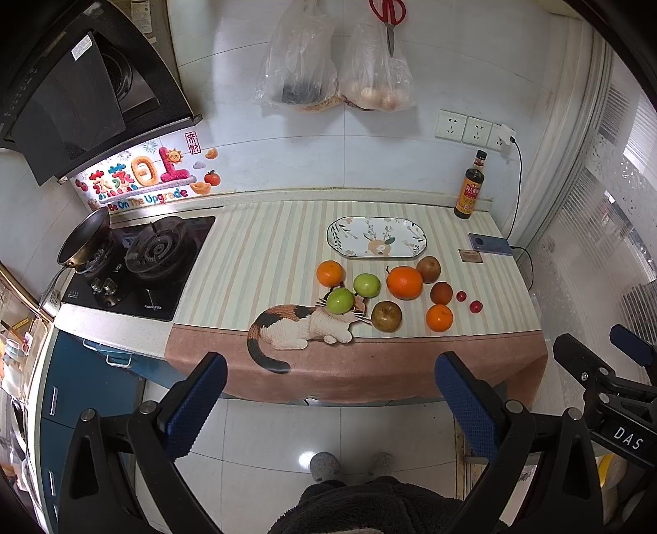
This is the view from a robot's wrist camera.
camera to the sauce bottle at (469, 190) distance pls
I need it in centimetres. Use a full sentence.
In this image, the depth of the sauce bottle at (469, 190) is roughly 66.1 cm.
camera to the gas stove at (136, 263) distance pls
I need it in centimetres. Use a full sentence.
In this image, the depth of the gas stove at (136, 263) is roughly 61.8 cm.
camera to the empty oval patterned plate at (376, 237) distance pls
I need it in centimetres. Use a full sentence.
In this image, the depth of the empty oval patterned plate at (376, 237) is roughly 68.3 cm.
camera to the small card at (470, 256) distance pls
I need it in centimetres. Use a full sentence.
In this image, the depth of the small card at (470, 256) is roughly 65.0 cm.
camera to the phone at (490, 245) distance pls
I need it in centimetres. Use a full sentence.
In this image, the depth of the phone at (490, 245) is roughly 66.7 cm.
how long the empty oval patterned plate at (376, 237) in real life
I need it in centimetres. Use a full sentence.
Lengthwise, the empty oval patterned plate at (376, 237) comes in at around 28.1 cm.
